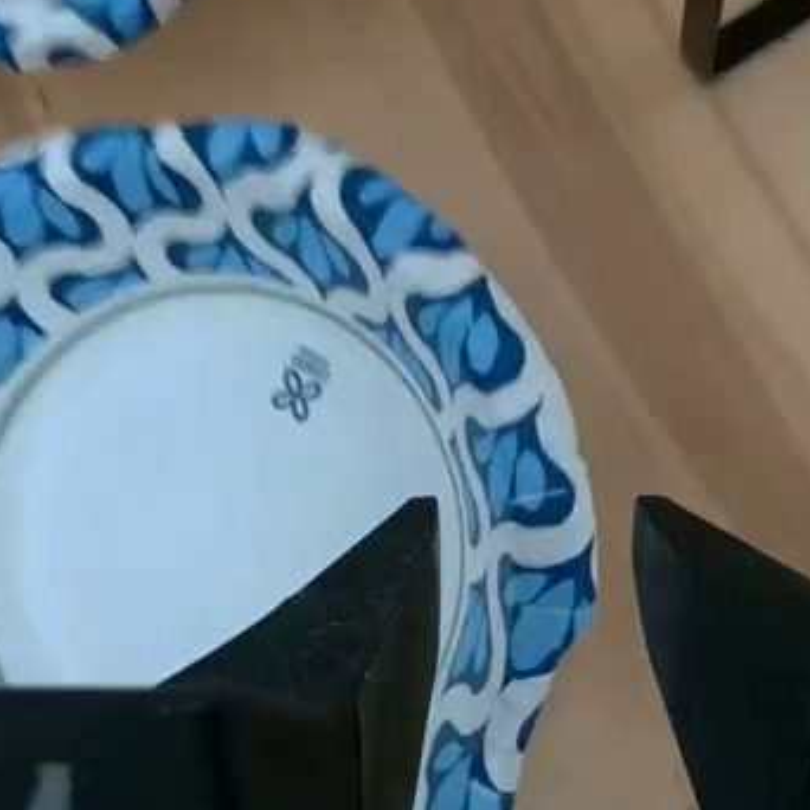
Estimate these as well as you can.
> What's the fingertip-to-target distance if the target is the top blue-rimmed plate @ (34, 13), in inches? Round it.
Distance from the claw tips to the top blue-rimmed plate @ (34, 13) is estimated at 6 in.
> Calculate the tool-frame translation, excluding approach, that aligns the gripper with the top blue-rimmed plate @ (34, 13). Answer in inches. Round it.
The sideways and vertical offset from the gripper's axis to the top blue-rimmed plate @ (34, 13) is 4 in left and 3 in up.
